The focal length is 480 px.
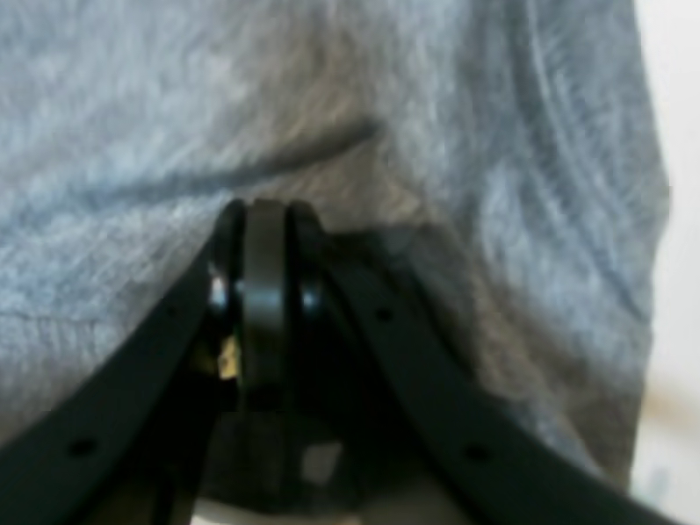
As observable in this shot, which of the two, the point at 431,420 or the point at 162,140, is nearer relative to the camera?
the point at 431,420

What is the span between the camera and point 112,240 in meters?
0.109

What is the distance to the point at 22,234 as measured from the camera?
0.346ft

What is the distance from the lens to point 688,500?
13.7cm

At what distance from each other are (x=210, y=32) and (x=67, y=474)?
0.088 m

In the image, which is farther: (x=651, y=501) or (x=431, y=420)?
(x=651, y=501)

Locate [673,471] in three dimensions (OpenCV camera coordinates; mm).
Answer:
(81, 54, 134)

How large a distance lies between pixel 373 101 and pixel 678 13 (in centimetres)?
6.1

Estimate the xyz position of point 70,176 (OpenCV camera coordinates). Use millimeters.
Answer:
(-64, -20, 103)

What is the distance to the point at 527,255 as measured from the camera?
0.115m

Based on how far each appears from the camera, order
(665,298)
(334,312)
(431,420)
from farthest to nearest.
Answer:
(665,298), (334,312), (431,420)

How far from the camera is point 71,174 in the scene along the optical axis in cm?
10.2

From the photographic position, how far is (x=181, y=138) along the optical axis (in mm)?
102

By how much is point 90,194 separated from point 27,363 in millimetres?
48

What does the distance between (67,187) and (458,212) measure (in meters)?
0.089

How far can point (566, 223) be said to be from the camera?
0.114 metres

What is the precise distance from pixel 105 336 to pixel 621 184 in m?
0.123

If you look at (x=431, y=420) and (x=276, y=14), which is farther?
(x=276, y=14)

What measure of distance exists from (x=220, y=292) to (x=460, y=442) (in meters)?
0.048

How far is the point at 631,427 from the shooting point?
12.9 centimetres

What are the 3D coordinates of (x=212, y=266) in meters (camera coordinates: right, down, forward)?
(-0.026, 0.001, 0.089)

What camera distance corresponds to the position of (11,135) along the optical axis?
10.0cm

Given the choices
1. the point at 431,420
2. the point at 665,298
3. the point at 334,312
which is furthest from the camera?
the point at 665,298
